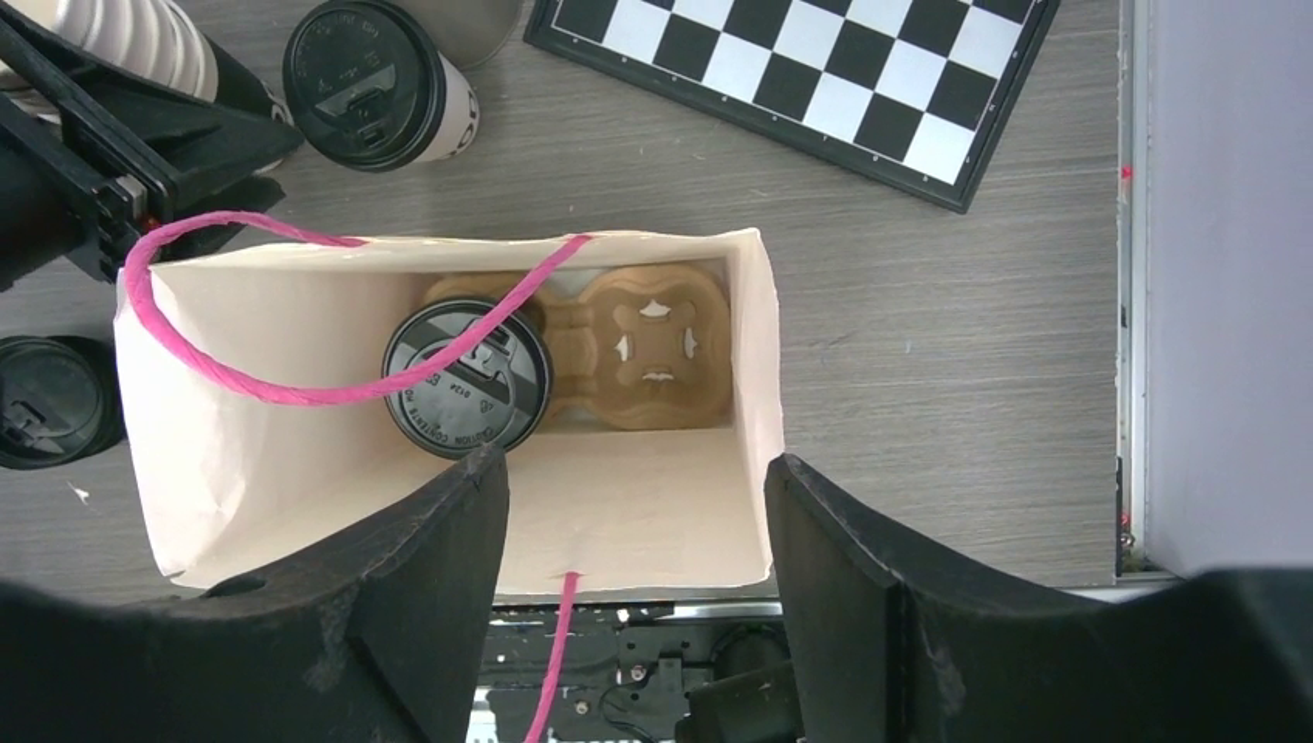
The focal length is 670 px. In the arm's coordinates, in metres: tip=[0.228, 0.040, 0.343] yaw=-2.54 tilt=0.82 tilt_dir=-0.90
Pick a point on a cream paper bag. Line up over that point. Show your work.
Cream paper bag: at (635, 503)
Where the gripper would land: (676, 377)
Offset right in the image ≈ -0.013 m
Offset up in the image ≈ -0.044 m
Image right, in the arm's axes = (cos(yaw), sin(yaw)) = (cos(-2.54), sin(-2.54)) = (-0.824, -0.566)
Image up, in the arm's axes = (-sin(yaw), cos(yaw)) = (0.566, -0.824)
Move = offset right * image right + offset up * image up = -0.013 * (-0.824, -0.566) + (-0.044) * (0.566, -0.824) = (-0.014, 0.044) m
New position = tip + move = (0.228, 0.040) + (-0.014, 0.044) = (0.214, 0.084) m
Length of the move = sqrt((-0.014)^2 + 0.044^2) = 0.046 m
Lined up before moving (within 0.02 m)? 0.046 >= 0.02, so no
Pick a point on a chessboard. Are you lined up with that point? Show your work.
Chessboard: at (872, 81)
Where the gripper would land: (676, 377)
Offset right in the image ≈ 0.129 m
Offset up in the image ≈ 0.195 m
Image right, in the arm's axes = (cos(yaw), sin(yaw)) = (cos(-2.54), sin(-2.54)) = (-0.824, -0.566)
Image up, in the arm's axes = (-sin(yaw), cos(yaw)) = (0.566, -0.824)
Move = offset right * image right + offset up * image up = 0.129 * (-0.824, -0.566) + 0.195 * (0.566, -0.824) = (0.004, -0.234) m
New position = tip + move = (0.228, 0.040) + (0.004, -0.234) = (0.232, -0.194) m
Length of the move = sqrt(0.004^2 + (-0.234)^2) = 0.234 m
Lined up (within 0.02 m)? 0.234 >= 0.02, so no
